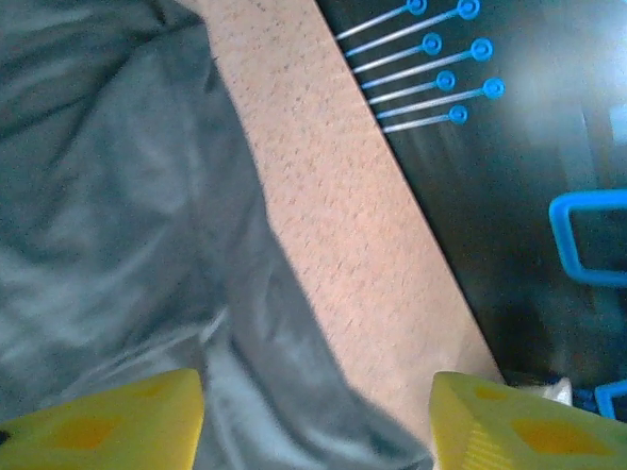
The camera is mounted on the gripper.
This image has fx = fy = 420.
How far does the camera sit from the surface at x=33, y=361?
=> The camera is separated from the surface at x=33, y=361 by 231 millimeters.
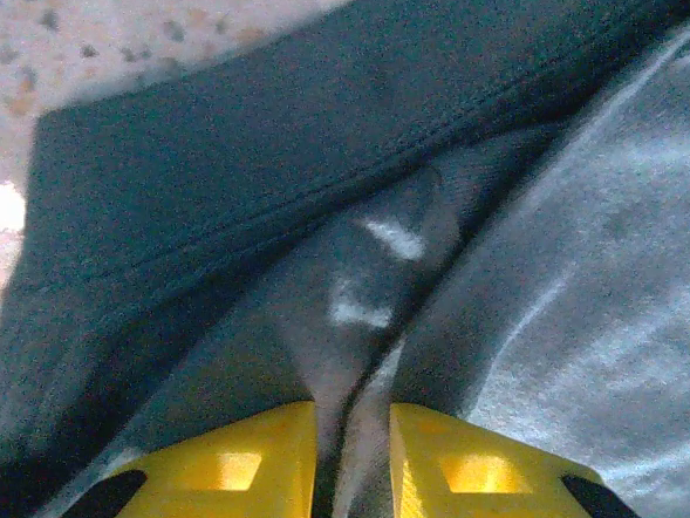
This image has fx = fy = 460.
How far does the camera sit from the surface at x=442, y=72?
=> The camera is separated from the surface at x=442, y=72 by 78 millimeters.
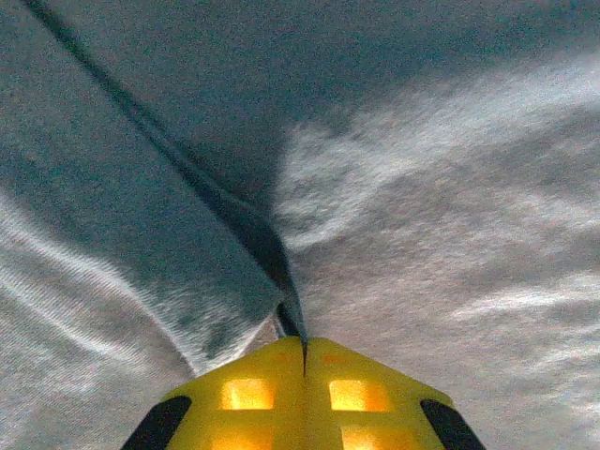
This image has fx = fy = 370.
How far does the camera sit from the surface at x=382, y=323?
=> The camera is separated from the surface at x=382, y=323 by 122 millimeters.
